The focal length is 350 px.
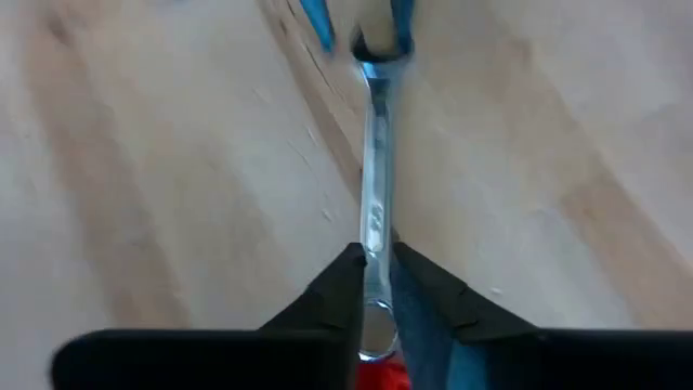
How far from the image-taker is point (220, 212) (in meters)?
0.145

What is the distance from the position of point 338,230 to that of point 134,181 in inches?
3.56

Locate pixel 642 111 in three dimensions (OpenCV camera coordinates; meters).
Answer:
(0.124, -0.037, 0.147)

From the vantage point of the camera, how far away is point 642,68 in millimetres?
151

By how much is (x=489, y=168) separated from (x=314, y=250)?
0.079 meters

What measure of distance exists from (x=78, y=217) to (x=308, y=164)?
0.100m

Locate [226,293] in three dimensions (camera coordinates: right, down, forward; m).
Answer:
(-0.048, 0.037, 0.138)

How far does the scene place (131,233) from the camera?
0.475ft

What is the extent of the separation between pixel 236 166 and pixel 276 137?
0.021m

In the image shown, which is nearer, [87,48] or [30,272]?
[30,272]

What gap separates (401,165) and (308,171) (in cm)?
3.9

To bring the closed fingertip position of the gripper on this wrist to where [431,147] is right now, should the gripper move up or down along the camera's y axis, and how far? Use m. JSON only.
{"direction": "up", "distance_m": 0.040}

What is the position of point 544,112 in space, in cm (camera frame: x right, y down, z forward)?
(8.3, -3.6, 14.8)

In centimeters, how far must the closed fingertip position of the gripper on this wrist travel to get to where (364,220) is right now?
3.3

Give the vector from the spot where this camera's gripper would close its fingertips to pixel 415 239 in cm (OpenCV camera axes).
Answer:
(1.6, -0.2, 2.9)

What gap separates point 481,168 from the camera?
0.144 meters

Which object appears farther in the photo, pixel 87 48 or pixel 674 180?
pixel 87 48

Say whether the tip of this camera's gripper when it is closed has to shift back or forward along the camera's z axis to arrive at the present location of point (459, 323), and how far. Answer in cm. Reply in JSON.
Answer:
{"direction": "back", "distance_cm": 5.0}

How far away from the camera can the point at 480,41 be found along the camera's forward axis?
156mm

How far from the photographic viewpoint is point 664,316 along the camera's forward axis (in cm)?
12.9

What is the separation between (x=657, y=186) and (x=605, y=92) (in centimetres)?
4.4

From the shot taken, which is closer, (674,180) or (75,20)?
(674,180)

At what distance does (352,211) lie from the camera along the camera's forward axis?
0.142 meters

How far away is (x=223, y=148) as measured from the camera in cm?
15.1

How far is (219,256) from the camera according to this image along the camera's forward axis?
141 millimetres
